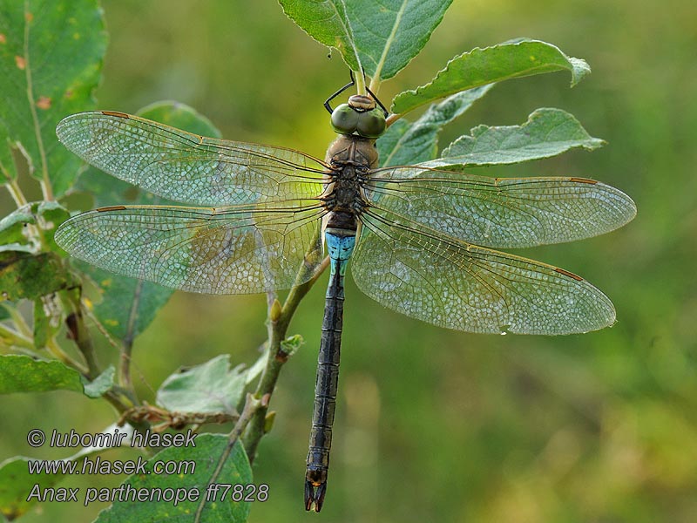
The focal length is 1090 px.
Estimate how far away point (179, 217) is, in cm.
19.1
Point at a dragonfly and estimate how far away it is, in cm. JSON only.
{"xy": [352, 219], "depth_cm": 19.7}
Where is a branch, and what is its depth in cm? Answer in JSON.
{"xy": [275, 358], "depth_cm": 17.1}
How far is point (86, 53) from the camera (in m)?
0.198
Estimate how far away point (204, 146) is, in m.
0.191
